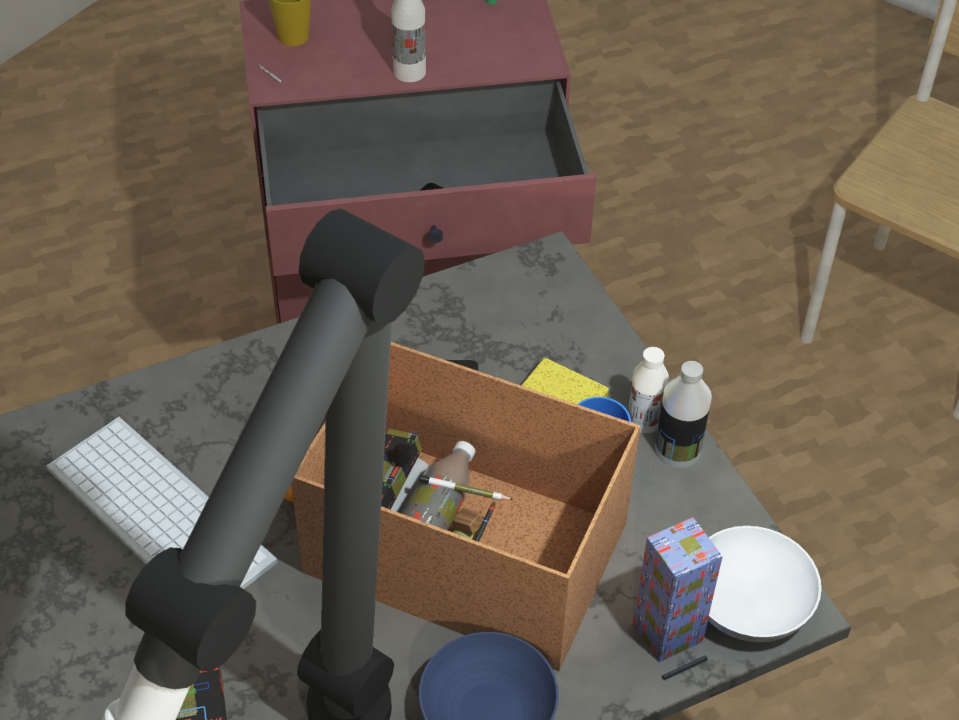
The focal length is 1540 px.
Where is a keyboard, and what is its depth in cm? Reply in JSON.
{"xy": [137, 493], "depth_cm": 218.5}
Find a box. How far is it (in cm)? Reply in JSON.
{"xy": [676, 588], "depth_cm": 190.4}
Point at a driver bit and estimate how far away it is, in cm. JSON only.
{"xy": [684, 667], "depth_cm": 202.3}
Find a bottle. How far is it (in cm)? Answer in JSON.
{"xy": [648, 390], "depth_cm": 221.8}
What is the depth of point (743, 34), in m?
4.311
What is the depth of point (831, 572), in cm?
312.6
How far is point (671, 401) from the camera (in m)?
2.160
